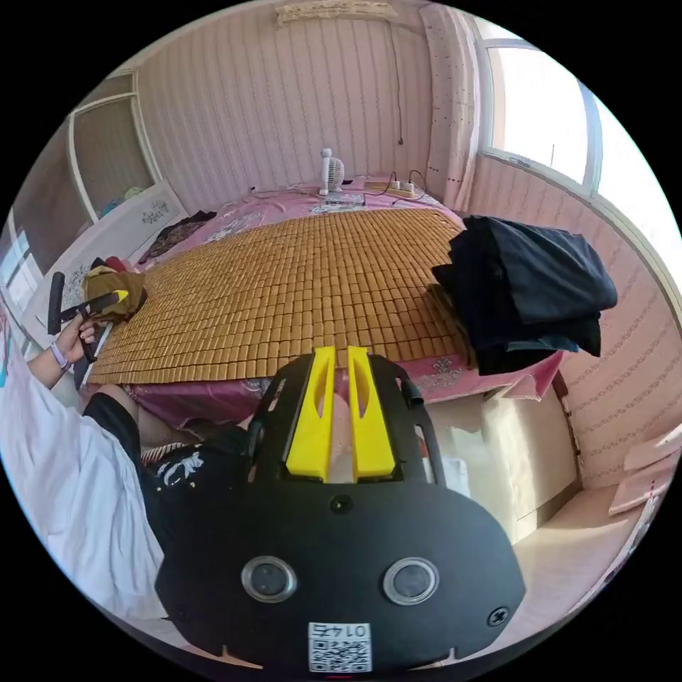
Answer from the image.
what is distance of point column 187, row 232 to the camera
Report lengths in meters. Maybe 1.053 meters.
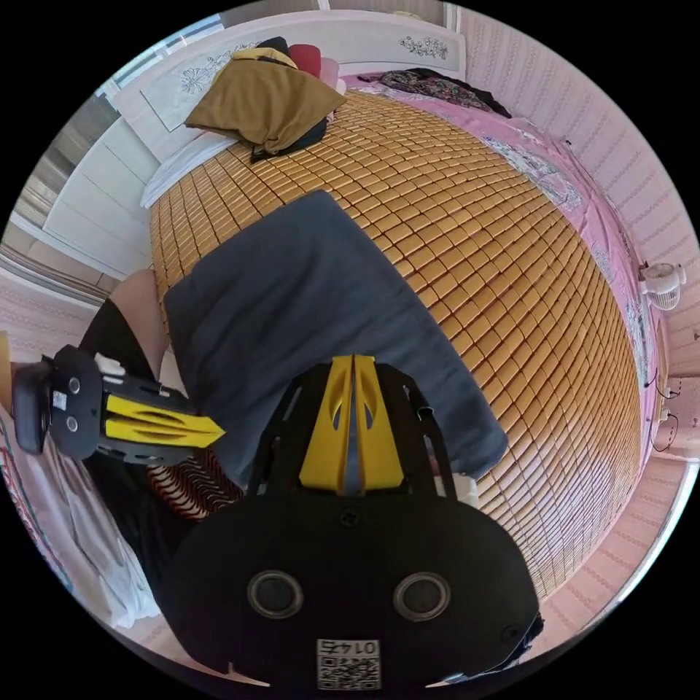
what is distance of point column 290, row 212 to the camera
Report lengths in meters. Maybe 0.253 meters.
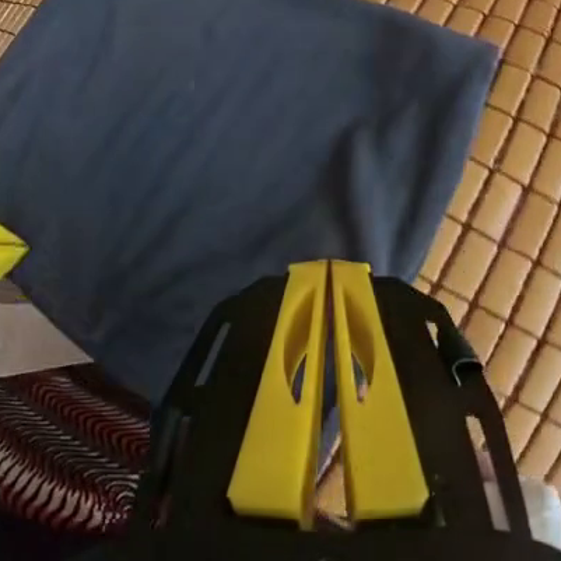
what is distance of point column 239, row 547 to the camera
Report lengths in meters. Maybe 0.050 meters.
